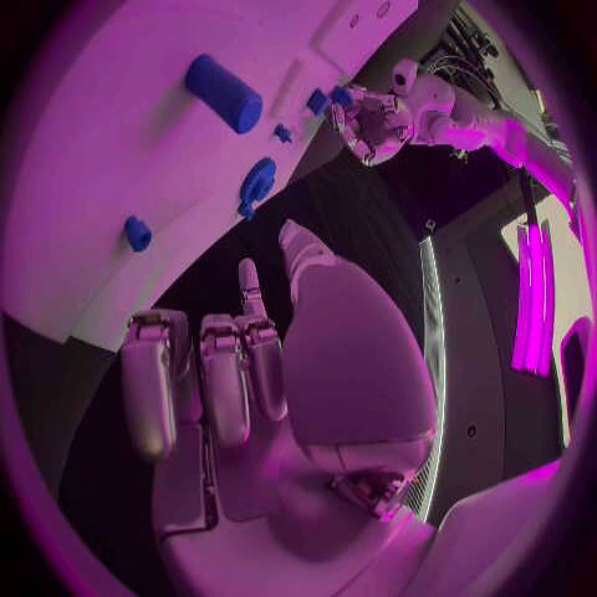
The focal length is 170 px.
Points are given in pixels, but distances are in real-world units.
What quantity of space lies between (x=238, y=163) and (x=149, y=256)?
4.32 inches

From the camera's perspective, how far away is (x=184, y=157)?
0.081m

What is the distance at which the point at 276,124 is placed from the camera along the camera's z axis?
5.67 inches

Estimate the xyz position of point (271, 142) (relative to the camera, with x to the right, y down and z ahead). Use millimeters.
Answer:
(-27, -145, 164)

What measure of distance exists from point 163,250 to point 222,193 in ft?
0.254

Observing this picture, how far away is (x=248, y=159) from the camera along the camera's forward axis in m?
0.153

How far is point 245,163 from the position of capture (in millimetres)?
155

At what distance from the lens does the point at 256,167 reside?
174 millimetres

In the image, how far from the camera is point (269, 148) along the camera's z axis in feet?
0.560

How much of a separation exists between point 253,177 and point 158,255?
0.124 metres

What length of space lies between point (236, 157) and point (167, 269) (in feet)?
0.394

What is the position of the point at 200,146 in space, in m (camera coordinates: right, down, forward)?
(-0.064, -0.083, 0.087)

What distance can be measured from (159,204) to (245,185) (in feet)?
0.379

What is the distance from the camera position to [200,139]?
0.083 meters

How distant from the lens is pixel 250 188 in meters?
0.187

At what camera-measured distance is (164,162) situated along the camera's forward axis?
0.227 ft

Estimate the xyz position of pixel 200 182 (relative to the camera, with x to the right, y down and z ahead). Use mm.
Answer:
(-77, -77, 114)
